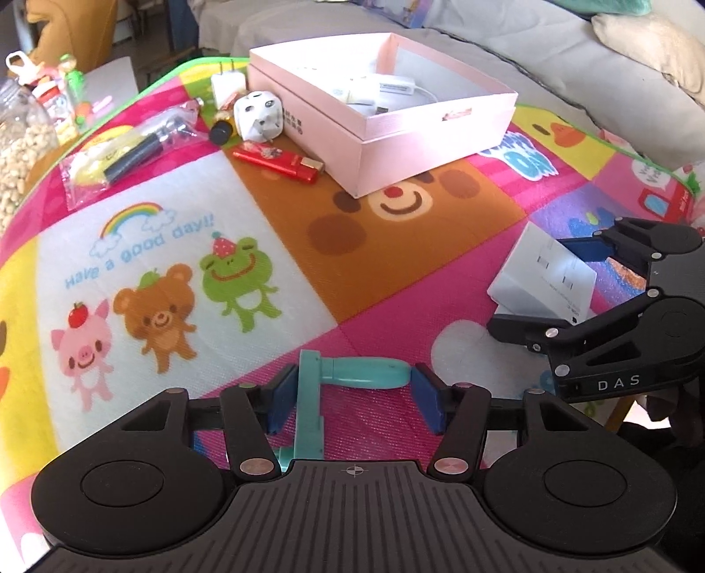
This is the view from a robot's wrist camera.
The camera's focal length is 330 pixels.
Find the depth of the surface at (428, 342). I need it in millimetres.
185
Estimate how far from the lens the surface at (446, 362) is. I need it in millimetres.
180
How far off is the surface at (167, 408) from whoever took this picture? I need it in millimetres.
82
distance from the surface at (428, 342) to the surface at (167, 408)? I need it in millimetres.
143
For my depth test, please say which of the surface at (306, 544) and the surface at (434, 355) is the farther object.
surface at (434, 355)
